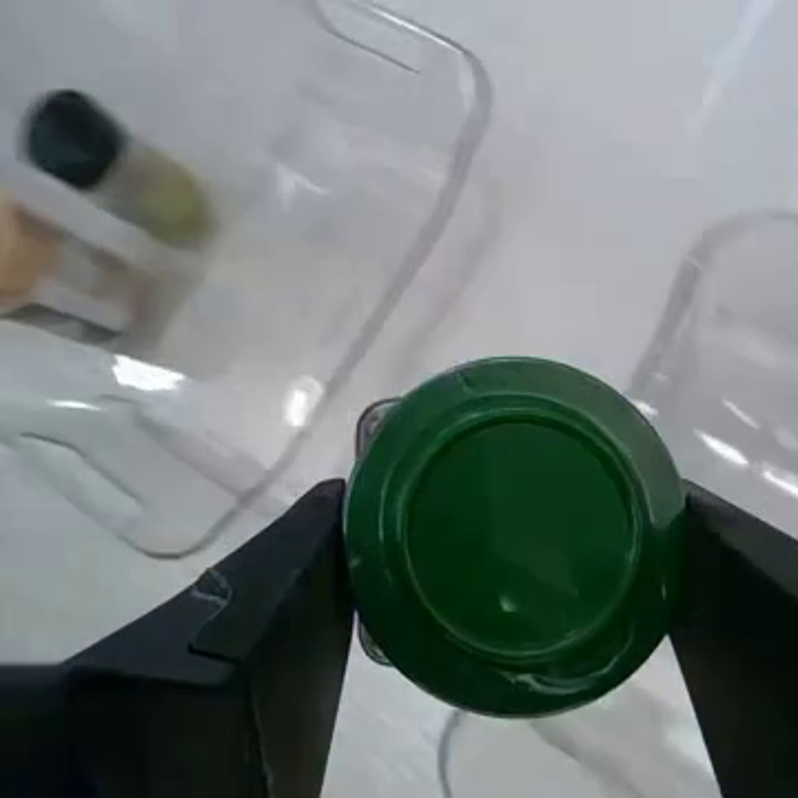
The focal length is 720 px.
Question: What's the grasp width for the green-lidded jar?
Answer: Width-wise, the green-lidded jar comes in at 1.6 inches.

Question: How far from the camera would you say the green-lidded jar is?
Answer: The green-lidded jar lies at roughly 3.6 inches from the camera.

